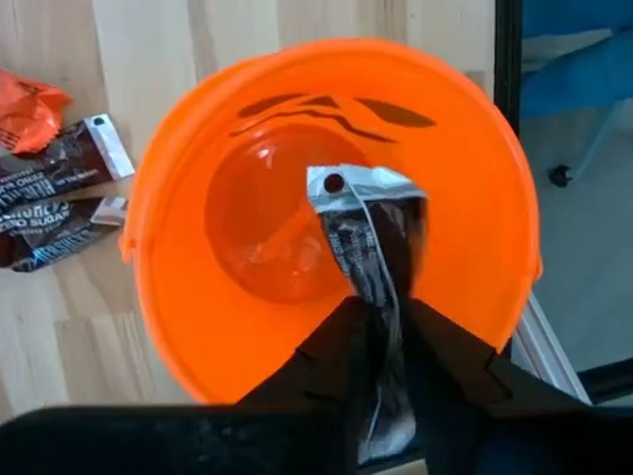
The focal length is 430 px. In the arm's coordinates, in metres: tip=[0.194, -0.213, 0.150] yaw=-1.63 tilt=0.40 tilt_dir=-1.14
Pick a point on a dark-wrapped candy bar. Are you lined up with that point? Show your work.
Dark-wrapped candy bar: at (361, 226)
Going straight down, the gripper lands at: (273, 234)
Offset right in the image: about -0.008 m (measured in the arm's xy plane; from this camera angle, the point appears right of the landing spot)
Offset up in the image: about 0.024 m
Image right, in the arm's axes = (cos(yaw), sin(yaw)) = (cos(-1.63), sin(-1.63)) = (-0.059, -0.998)
Image up, in the arm's axes = (-sin(yaw), cos(yaw)) = (0.998, -0.059)
Move = offset right * image right + offset up * image up = -0.008 * (-0.059, -0.998) + 0.024 * (0.998, -0.059) = (0.024, 0.007) m
New position = tip + move = (0.194, -0.213) + (0.024, 0.007) = (0.218, -0.206) m
Length of the move = sqrt(0.024^2 + 0.007^2) = 0.025 m
Lined up (within 0.02 m)? 0.025 >= 0.02, so no
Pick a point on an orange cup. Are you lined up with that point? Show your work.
Orange cup: at (183, 304)
Going straight down, the gripper lands at: (273, 234)
Offset right in the image: about -0.049 m
Offset up in the image: about -0.011 m
Image right, in the arm's axes = (cos(yaw), sin(yaw)) = (cos(-1.63), sin(-1.63)) = (-0.059, -0.998)
Image up, in the arm's axes = (-sin(yaw), cos(yaw)) = (0.998, -0.059)
Move = offset right * image right + offset up * image up = -0.049 * (-0.059, -0.998) + (-0.011) * (0.998, -0.059) = (-0.008, 0.050) m
New position = tip + move = (0.194, -0.213) + (-0.008, 0.050) = (0.186, -0.163) m
Length of the move = sqrt((-0.008)^2 + 0.050^2) = 0.051 m
Lined up (within 0.02 m)? 0.051 >= 0.02, so no
